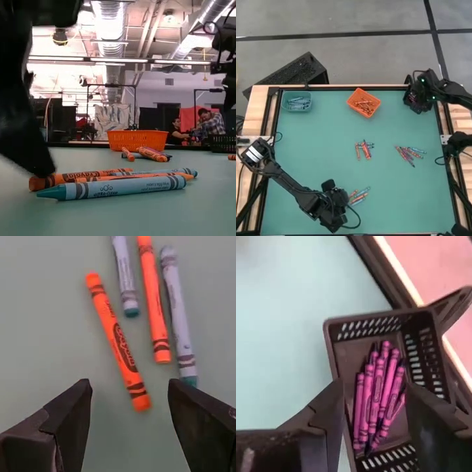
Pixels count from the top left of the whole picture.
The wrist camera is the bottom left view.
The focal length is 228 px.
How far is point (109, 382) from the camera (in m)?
0.12
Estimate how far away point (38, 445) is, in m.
0.05
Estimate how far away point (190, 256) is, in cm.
13.9
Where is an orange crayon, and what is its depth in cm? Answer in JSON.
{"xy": [117, 339], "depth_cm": 12.2}
